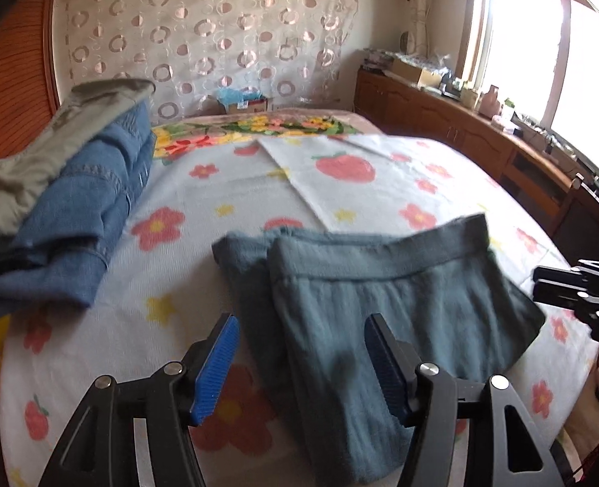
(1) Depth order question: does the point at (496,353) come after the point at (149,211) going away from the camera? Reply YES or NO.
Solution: NO
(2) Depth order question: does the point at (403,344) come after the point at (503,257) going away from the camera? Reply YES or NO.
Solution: NO
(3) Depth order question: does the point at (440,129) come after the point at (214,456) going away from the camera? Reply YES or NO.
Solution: YES
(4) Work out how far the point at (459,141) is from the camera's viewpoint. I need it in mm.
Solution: about 1224 millimeters
